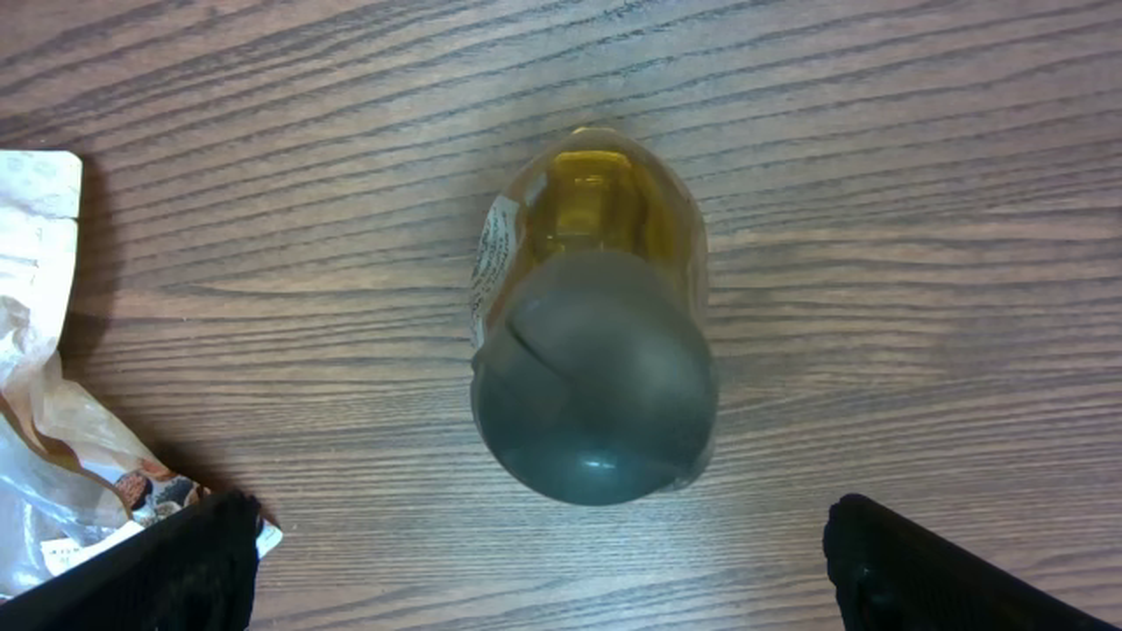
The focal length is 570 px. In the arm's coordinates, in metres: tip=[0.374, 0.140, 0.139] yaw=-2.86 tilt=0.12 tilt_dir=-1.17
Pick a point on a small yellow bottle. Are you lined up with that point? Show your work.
Small yellow bottle: pixel (593, 386)
Spot straight below the gripper: (563, 290)
Offset right in the image ≈ 0.005 m
Offset up in the image ≈ 0.034 m (measured in the arm's xy plane; from this camera angle, the point appears below the landing spot)
Image right, in the arm's axes = (cos(yaw), sin(yaw)) = (cos(-2.86), sin(-2.86)) = (-0.961, -0.278)
Image up, in the arm's axes = (-sin(yaw), cos(yaw)) = (0.278, -0.961)
Move = offset right × image right + offset up × image up = 0.005 × (-0.961, -0.278) + 0.034 × (0.278, -0.961) = (0.005, -0.034) m
Goal = tip + move = (0.374, 0.140) + (0.005, -0.034) = (0.379, 0.106) m
Distance to move = √(0.005² + (-0.034)²) = 0.034 m
Lined up (within 0.02 m)? 0.034 ≥ 0.02, so no
